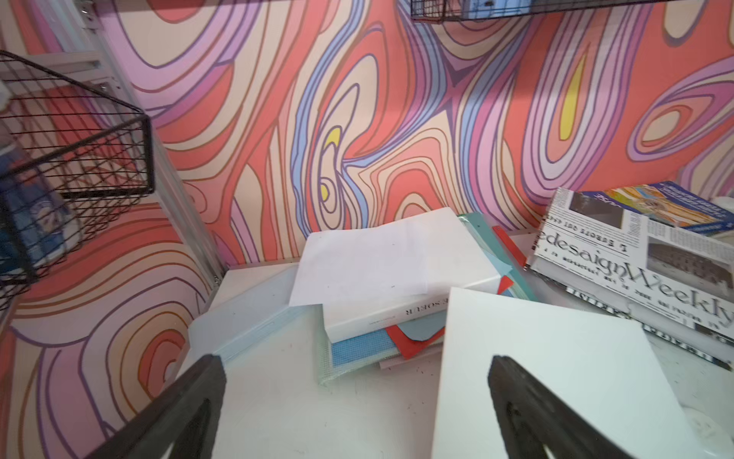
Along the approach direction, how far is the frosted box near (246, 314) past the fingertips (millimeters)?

Roughly 252mm ahead of the tips.

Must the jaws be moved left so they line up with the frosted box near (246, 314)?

yes

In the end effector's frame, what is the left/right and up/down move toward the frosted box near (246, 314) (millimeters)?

Shift 198mm left and 225mm down.

